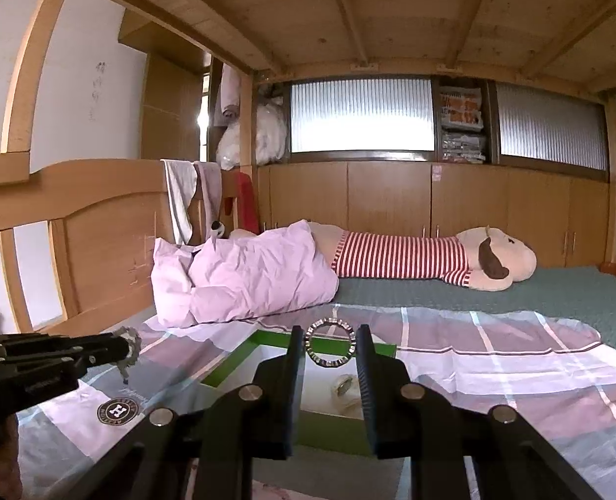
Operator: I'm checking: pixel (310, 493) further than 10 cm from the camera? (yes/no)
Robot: Yes.
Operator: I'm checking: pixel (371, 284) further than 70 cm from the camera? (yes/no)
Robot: Yes.
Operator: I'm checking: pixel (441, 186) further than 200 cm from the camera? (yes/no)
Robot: No.
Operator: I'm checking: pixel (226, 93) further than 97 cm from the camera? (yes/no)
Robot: Yes.
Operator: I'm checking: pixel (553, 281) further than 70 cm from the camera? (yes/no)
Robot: Yes.
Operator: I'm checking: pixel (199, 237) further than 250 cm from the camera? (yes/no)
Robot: No.
